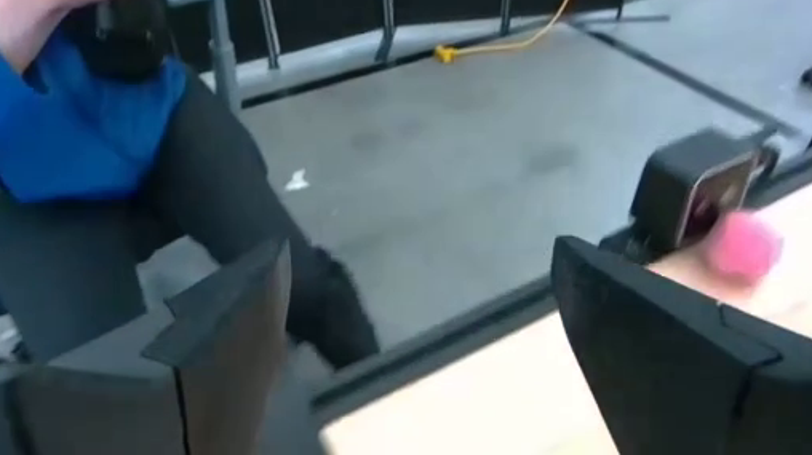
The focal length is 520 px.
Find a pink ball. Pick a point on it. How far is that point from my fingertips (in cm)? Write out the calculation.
Where the fingertips would meet: pixel (419, 258), depth ≈ 10.9 cm
Pink ball: pixel (742, 241), depth ≈ 23.6 cm
Forward = object depth − fingertip depth = 23.6 − 10.9 = 12.7 cm
Right of the fingertips ≈ 16.1 cm
Down from the fingertips ≈ 1.4 cm
Total distance = √(forward² + right² + down²) = √(12.7² + 16.1² + 1.4²) = 20.6 cm
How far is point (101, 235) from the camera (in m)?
0.695
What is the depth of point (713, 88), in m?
1.822
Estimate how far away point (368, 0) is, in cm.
213.8
